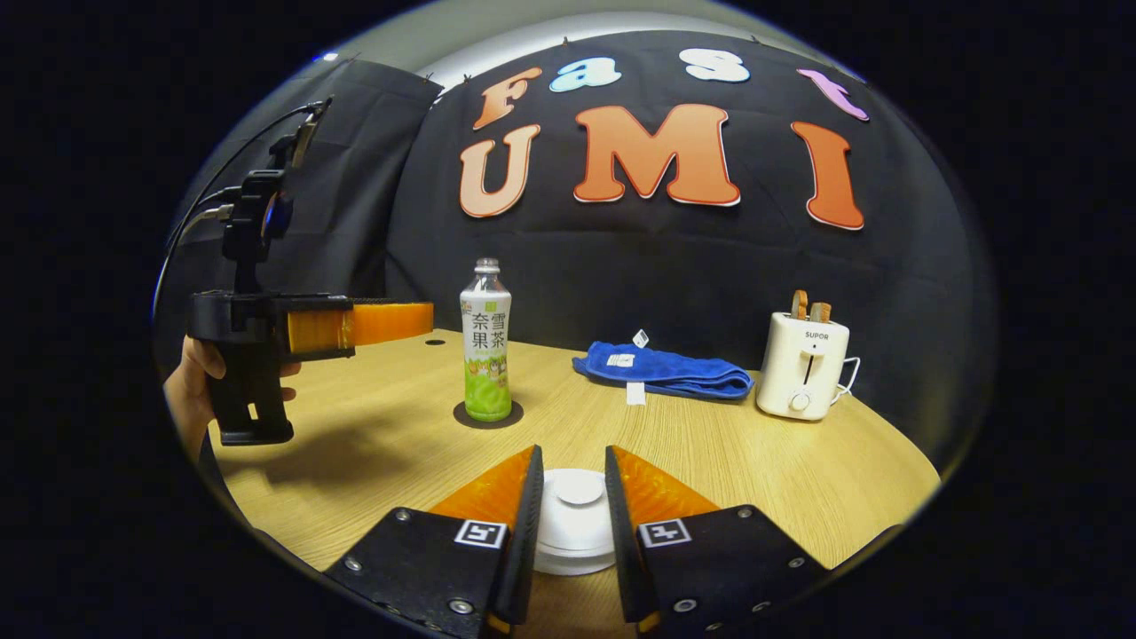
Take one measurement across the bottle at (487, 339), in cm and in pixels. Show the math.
True span ≈ 5.0 cm
Edge pixels: (463, 339), (508, 339)
Span in the image = 508 − 463 = 45 px
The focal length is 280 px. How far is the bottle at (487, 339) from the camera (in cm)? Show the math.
Distance = focal length × true span / span in the image = 280 × 5.0 / 45 = 31.1 cm
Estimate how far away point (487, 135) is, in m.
0.685
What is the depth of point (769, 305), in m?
0.472
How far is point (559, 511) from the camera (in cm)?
9.7
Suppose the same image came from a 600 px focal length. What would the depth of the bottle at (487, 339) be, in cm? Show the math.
Distance = focal length × true span / span in the image = 600 × 5.0 / 45 = 66.7 cm
